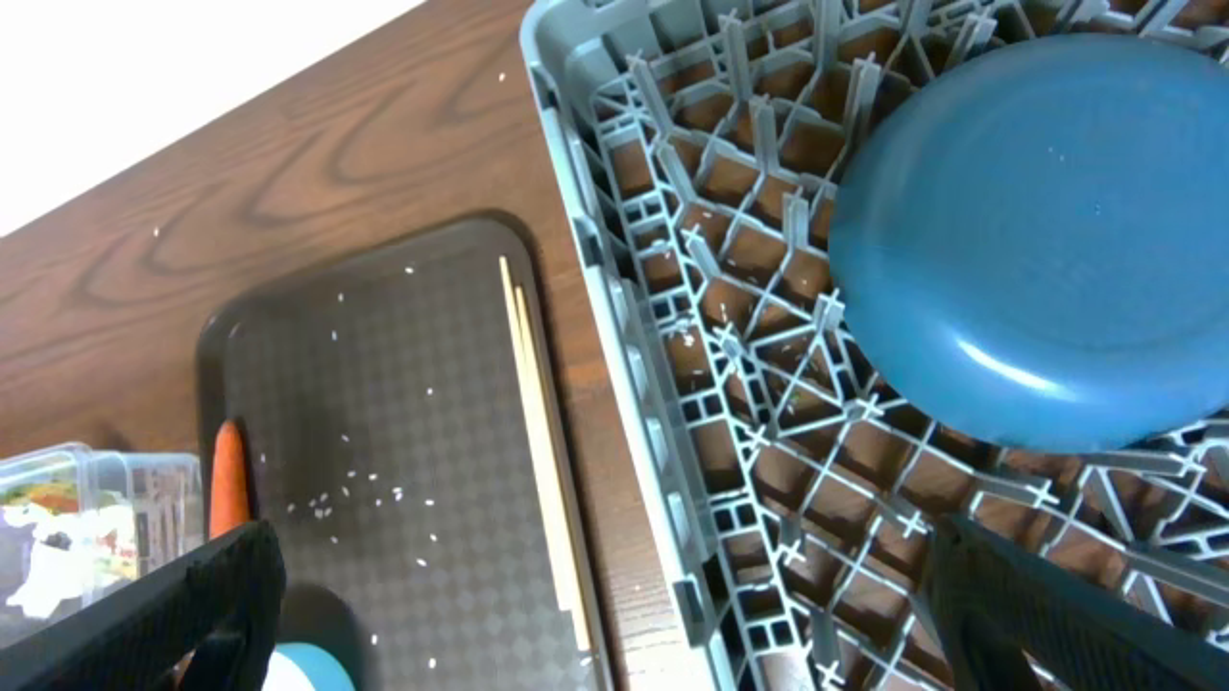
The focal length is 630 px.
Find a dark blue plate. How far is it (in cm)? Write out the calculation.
Position in the image: (1030, 223)
Edges: (1029, 43), (1029, 448)
Apparent size = 448 − 43 = 405 px
Physical size ≈ 18.1 cm
Depth = focal length × physical size ÷ apparent size = 630 × 18.1 ÷ 405 = 28.2 cm
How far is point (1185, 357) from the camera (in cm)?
24.2
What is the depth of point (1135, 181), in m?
0.252
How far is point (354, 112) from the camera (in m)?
0.507
